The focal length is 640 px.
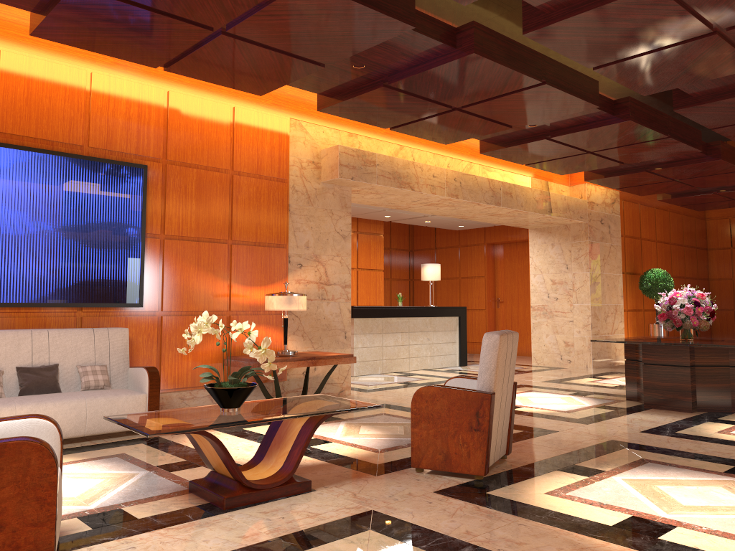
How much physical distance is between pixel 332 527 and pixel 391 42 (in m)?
3.87

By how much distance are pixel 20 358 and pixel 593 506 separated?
15.2 feet

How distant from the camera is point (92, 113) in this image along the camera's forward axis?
20.5 ft

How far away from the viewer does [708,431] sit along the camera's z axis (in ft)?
19.0

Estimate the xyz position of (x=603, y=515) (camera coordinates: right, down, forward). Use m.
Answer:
(1.28, 1.44, 3.46)

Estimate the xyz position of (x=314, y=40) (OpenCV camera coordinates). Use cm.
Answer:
(-43, -170, 515)

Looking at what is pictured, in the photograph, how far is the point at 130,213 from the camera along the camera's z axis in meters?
6.38

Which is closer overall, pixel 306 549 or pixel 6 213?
pixel 306 549

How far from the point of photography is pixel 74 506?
3606 millimetres

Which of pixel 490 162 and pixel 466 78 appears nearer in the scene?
pixel 466 78

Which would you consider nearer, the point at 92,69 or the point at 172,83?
the point at 92,69

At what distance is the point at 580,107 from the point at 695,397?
11.1 ft

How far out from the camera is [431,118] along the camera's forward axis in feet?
23.8

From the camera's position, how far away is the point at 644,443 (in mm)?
5285

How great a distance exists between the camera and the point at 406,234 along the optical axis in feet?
56.3

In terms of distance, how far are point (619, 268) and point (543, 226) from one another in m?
1.81

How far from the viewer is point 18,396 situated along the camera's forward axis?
5.21 metres

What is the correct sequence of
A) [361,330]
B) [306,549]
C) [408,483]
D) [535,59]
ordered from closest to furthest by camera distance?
[306,549] → [408,483] → [535,59] → [361,330]

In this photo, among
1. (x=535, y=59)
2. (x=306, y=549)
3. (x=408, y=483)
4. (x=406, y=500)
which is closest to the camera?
(x=306, y=549)

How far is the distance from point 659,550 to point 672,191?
10.2 meters

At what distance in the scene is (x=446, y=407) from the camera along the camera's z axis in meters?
4.26

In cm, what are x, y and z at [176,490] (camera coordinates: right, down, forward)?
(-118, 149, 394)

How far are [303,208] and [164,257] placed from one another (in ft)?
6.43
